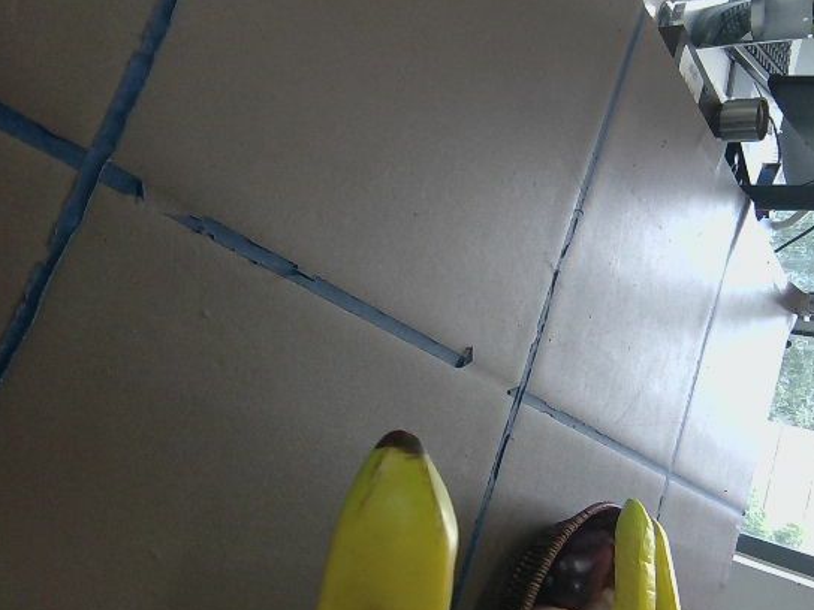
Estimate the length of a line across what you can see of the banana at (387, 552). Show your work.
Real span: about 3.1 cm
Opposite edges: (333, 543), (453, 564)
Apparent span = sqrt((453 - 333)^2 + (564 - 543)^2) = 122 px
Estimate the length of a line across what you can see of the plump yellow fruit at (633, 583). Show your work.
Real span: about 3.6 cm
Opposite edges: (616, 581), (654, 586)
Apparent span = sqrt((654 - 616)^2 + (586 - 581)^2) = 38 px
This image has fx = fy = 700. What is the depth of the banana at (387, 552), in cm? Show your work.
Distance from the camera = focal length * real span / apparent span = 700 * 3.1 / 122 = 17.8 cm
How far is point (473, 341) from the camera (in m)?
0.54
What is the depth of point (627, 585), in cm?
61.5
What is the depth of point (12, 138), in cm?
28.1
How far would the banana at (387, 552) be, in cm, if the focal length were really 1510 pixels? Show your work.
Distance from the camera = focal length * real span / apparent span = 1510 * 3.1 / 122 = 38.4 cm
